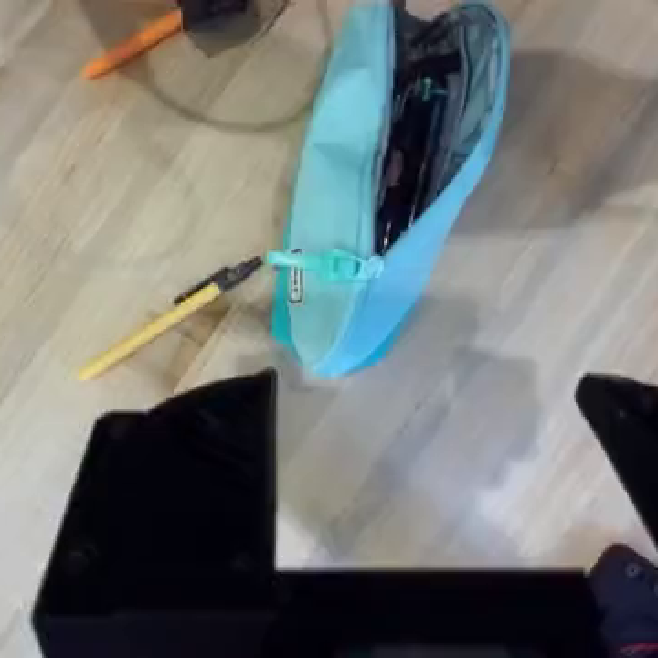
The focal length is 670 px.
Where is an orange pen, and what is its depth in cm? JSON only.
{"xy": [163, 28], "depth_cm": 45.4}
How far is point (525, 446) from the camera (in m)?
0.43
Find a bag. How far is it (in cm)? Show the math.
Location: (412, 99)
Edge pixels: (301, 158), (460, 207)
Apparent span = sqrt((460 - 301)^2 + (207 - 158)^2) = 166 px
Real span ≈ 9.7 cm
Depth = focal length * real span / apparent span = 670 * 9.7 / 166 = 39.2 cm
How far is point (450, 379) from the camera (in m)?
0.44
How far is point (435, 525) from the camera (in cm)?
43.2
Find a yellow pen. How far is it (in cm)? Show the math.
Location: (229, 276)
Edge pixels: (79, 375), (258, 258)
Apparent span = sqrt((258 - 79)^2 + (375 - 258)^2) = 214 px
Real span ≈ 14.4 cm
Depth = focal length * real span / apparent span = 670 * 14.4 / 214 = 45.1 cm
